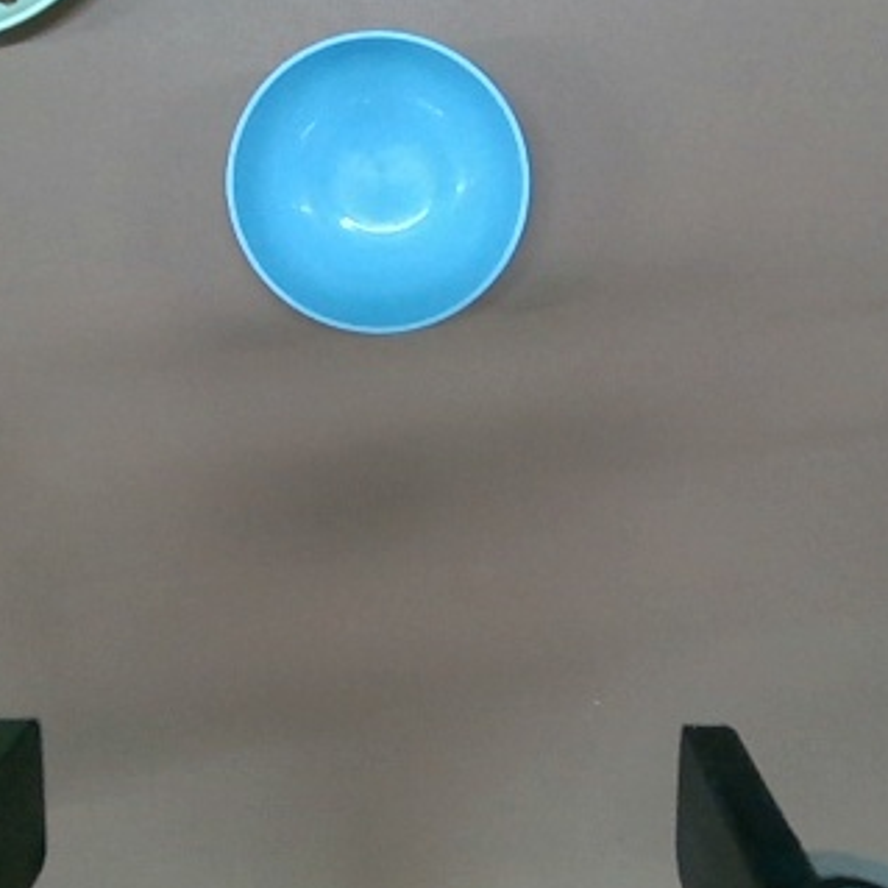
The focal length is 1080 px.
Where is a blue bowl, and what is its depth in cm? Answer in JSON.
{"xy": [379, 168], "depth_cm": 51.2}
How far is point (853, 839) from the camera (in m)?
0.627
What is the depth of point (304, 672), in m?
0.594
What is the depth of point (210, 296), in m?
0.544
